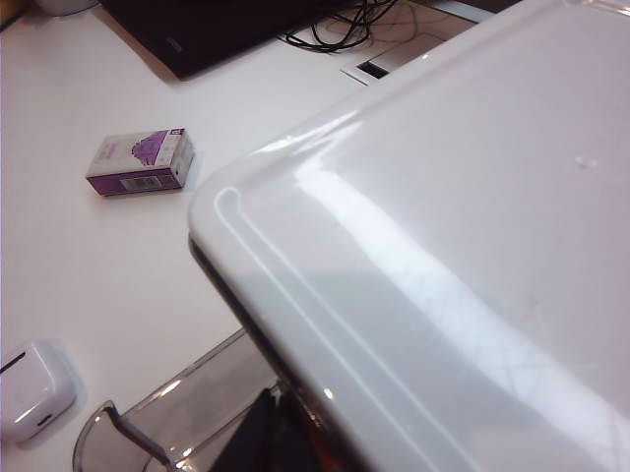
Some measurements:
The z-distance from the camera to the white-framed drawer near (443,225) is 104 mm.
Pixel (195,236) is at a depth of 116 mm.
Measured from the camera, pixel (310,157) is 127 mm away.
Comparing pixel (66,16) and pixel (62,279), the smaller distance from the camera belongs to pixel (62,279).
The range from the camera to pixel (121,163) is 367 mm.
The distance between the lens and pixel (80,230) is 365 mm.
